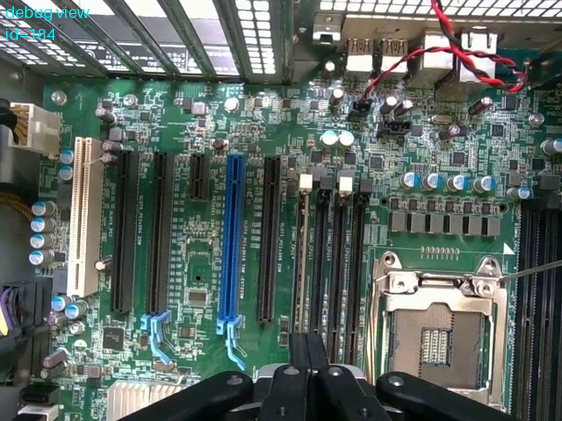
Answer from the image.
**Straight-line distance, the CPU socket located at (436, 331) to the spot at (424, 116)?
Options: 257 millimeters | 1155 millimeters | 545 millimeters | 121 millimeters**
121 millimeters

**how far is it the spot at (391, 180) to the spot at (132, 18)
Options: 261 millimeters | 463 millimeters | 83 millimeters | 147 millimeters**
147 millimeters

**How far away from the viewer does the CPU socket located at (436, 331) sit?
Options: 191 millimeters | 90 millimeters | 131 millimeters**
191 millimeters

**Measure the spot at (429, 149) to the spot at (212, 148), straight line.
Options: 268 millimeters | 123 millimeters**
123 millimeters

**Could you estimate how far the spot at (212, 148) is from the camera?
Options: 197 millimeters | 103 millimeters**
197 millimeters

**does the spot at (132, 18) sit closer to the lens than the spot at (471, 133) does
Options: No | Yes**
Yes

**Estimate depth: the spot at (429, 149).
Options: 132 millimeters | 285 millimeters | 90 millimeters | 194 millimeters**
194 millimeters

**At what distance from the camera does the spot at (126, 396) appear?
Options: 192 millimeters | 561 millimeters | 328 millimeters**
192 millimeters

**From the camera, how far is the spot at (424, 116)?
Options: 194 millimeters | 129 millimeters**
194 millimeters

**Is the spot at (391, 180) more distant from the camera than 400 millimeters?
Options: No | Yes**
No

